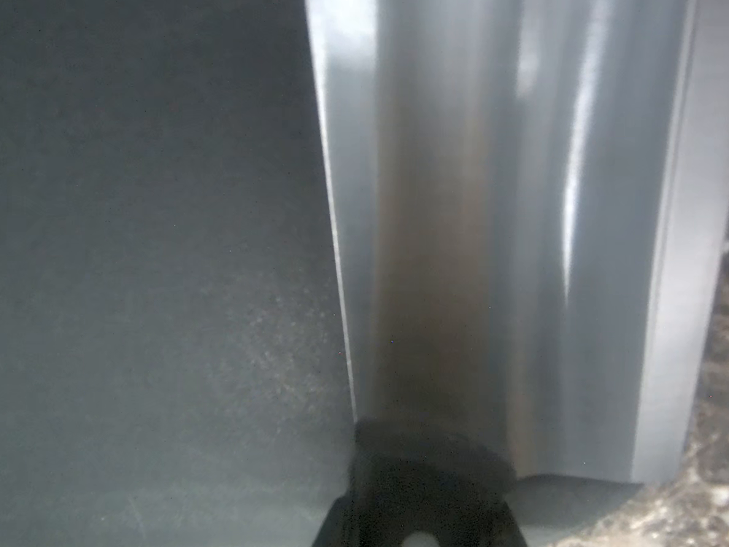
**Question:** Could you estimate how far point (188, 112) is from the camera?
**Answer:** Around 7.7 centimeters

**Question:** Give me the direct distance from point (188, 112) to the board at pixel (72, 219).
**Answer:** Around 3.1 centimeters

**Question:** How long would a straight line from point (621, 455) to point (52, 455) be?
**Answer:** Around 13.5 centimeters

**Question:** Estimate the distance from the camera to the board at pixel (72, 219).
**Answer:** Around 8.6 centimeters

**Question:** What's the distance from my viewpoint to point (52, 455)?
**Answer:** Around 10.9 centimeters

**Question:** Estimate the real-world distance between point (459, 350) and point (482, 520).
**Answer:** Around 3.2 centimeters

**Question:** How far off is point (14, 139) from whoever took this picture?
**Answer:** Around 8.2 centimeters

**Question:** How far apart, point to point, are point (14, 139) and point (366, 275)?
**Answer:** Around 6.6 centimeters

